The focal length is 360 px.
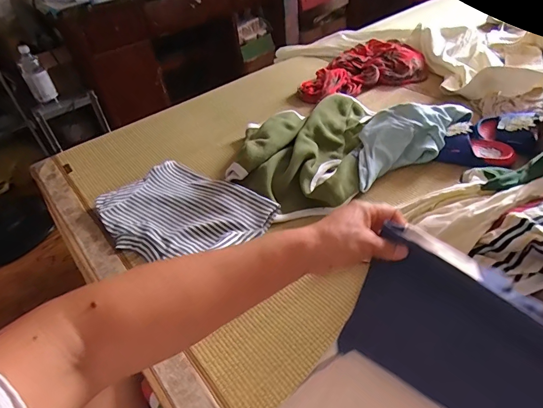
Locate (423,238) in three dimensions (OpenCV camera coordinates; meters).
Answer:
(0.167, 0.037, 0.396)

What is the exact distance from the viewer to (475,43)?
39.19 inches

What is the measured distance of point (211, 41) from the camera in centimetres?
166.4

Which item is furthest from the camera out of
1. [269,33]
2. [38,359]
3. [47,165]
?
[269,33]

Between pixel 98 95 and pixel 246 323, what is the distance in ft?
4.28

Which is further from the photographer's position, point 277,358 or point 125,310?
point 277,358

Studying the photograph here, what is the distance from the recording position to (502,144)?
2.325 ft

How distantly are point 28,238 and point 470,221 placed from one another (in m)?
1.47

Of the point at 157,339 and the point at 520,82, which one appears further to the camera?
the point at 520,82

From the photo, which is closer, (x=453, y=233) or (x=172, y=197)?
(x=453, y=233)

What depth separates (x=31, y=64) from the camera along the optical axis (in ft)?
4.22

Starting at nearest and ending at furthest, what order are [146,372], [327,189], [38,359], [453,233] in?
[38,359], [146,372], [453,233], [327,189]

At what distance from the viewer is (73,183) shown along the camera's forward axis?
772 millimetres

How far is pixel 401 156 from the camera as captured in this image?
0.73 m

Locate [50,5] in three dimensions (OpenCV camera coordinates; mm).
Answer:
(-840, -753, 1377)

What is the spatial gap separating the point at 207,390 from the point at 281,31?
1.80 meters

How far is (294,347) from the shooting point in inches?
18.90

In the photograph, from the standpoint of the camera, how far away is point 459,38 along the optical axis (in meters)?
0.99

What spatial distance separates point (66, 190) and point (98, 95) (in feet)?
2.82

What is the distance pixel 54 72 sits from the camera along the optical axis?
131.6 cm

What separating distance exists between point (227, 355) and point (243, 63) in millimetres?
1617

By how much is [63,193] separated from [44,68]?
0.83 metres

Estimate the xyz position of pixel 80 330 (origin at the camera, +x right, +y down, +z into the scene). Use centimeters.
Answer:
(-14.0, 9.3, 26.5)
